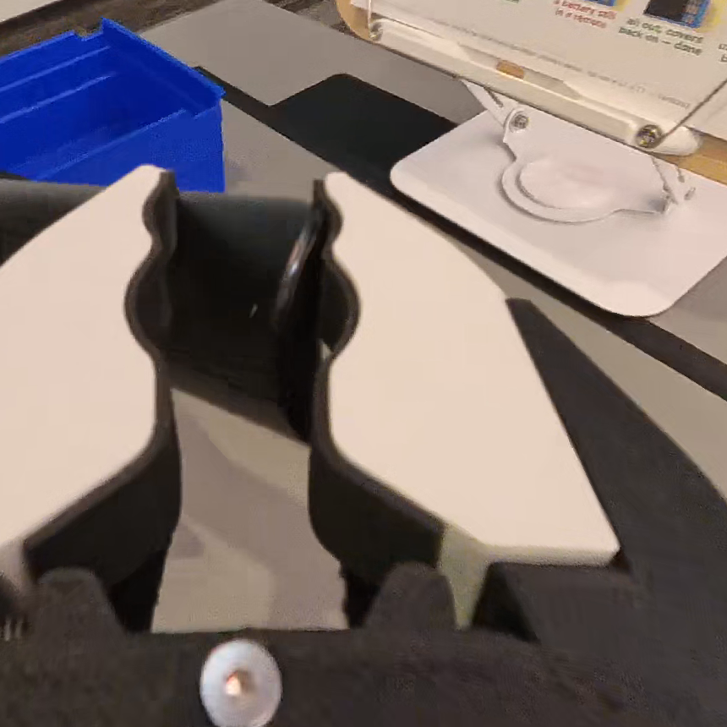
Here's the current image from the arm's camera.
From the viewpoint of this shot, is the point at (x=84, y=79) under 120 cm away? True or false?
True
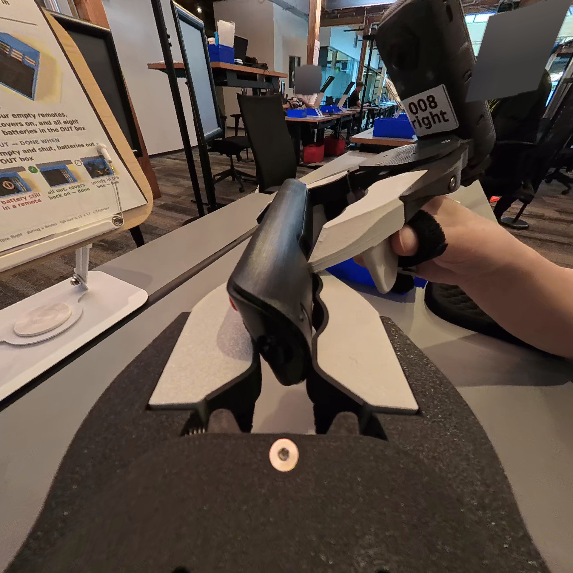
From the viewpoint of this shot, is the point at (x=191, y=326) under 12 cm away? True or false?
True
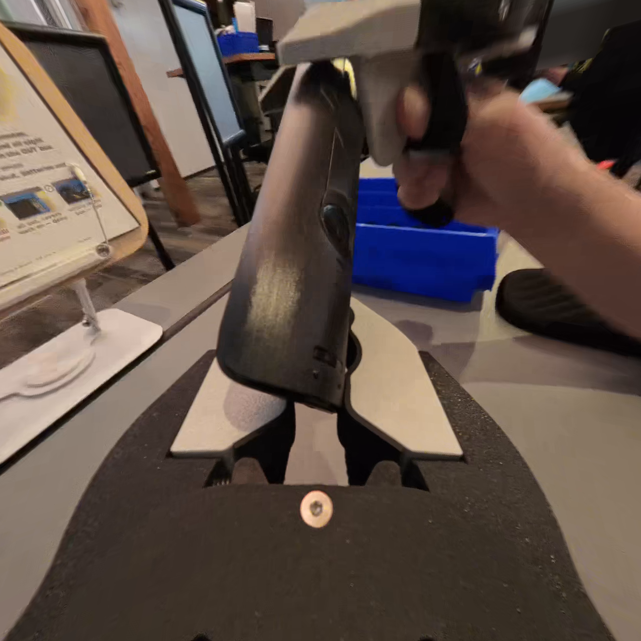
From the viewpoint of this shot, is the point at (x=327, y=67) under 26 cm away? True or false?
True
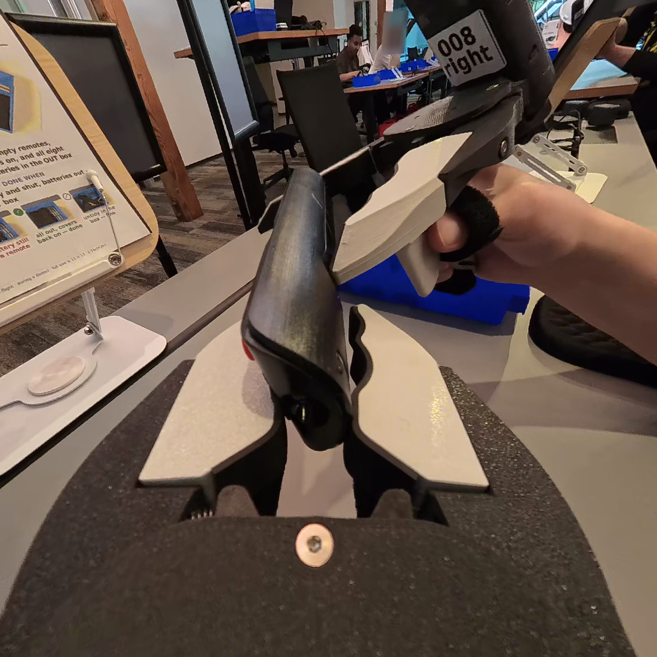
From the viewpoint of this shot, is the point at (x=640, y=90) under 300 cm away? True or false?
True
